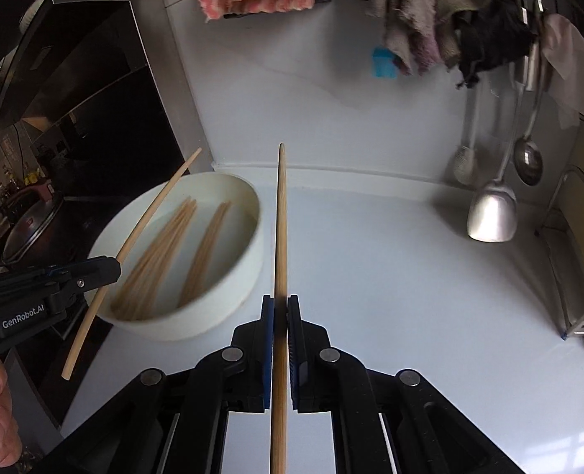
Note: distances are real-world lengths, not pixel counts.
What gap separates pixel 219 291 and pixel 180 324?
0.058 meters

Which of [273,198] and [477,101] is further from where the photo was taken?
[273,198]

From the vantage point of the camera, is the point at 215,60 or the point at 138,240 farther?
the point at 138,240

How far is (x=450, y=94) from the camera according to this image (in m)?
0.280

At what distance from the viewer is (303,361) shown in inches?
2.93

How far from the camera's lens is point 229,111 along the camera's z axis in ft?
1.385

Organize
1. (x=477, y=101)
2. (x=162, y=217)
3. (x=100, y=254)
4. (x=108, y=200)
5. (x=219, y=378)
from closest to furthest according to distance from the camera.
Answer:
(x=219, y=378), (x=477, y=101), (x=100, y=254), (x=162, y=217), (x=108, y=200)

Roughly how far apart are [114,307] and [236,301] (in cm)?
19.4

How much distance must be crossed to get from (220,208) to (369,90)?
30.8cm

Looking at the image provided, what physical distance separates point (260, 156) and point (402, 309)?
36.5 centimetres

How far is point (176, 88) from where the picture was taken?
368 mm

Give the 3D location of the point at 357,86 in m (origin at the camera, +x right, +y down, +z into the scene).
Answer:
(0.100, -0.224, 0.328)

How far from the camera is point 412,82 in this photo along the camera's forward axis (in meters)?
0.291

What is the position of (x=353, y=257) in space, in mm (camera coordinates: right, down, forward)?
(85, 28, 349)

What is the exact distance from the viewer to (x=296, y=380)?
0.230ft

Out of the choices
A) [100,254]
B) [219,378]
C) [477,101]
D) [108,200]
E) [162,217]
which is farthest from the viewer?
[108,200]

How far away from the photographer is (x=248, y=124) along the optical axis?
43.3cm

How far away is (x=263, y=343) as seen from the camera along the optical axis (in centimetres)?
8.3

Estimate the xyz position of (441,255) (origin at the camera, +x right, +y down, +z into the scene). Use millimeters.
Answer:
(217, 25, 328)

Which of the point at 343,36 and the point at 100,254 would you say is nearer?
the point at 343,36

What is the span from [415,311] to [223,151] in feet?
1.471

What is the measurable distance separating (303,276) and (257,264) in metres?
0.063

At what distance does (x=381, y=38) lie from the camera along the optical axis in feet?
0.853
